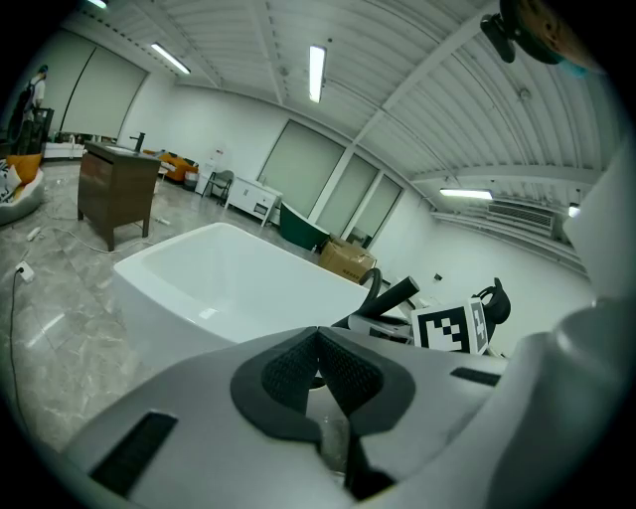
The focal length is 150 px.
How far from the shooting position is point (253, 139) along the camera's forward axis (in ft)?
9.854

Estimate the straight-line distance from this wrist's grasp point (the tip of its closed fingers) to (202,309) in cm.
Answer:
40.3

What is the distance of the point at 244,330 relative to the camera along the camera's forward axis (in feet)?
1.189

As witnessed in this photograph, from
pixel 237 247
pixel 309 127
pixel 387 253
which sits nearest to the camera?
pixel 237 247

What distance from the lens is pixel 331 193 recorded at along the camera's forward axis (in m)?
3.575

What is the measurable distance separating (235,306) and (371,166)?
4142 mm

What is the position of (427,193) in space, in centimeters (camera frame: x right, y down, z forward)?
(300.0, -167.3, 338.2)

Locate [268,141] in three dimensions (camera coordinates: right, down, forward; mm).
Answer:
(-1186, -2769, 3071)

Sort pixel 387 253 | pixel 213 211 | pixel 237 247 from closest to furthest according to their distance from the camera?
pixel 237 247 < pixel 213 211 < pixel 387 253

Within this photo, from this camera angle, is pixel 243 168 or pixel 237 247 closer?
pixel 237 247

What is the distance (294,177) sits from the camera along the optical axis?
3461 mm

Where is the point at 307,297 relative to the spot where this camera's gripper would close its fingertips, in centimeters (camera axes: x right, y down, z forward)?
(-7.7, 24.8, 91.6)

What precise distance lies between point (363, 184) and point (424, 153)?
5.367 feet

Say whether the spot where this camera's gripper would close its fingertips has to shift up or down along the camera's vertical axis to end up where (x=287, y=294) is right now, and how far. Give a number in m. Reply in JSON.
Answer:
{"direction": "down", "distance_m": 0.221}

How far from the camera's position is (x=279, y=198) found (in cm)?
327.9

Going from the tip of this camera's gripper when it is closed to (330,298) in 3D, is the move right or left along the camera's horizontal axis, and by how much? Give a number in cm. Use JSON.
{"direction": "right", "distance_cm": 8.6}

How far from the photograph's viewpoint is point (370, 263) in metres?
2.564

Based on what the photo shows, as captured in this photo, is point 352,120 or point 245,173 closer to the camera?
point 352,120

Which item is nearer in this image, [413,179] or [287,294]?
[287,294]

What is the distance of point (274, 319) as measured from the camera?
3.340 ft

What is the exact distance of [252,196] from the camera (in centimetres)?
294.9

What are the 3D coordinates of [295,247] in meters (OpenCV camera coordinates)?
(-0.456, -0.162, 3.119)

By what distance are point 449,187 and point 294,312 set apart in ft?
13.320

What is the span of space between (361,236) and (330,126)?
287.3 centimetres

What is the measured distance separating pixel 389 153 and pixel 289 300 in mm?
3930

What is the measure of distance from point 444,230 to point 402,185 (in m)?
1.791

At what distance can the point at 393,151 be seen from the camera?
2.867 m
